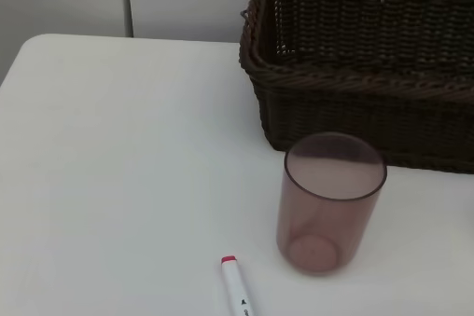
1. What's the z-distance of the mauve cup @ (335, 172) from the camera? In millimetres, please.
371 mm
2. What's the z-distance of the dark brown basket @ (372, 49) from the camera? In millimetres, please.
570 mm
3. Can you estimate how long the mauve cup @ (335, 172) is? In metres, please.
0.098 m
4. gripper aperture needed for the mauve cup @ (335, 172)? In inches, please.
2.3 in
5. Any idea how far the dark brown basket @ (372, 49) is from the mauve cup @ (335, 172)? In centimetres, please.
25.9 cm
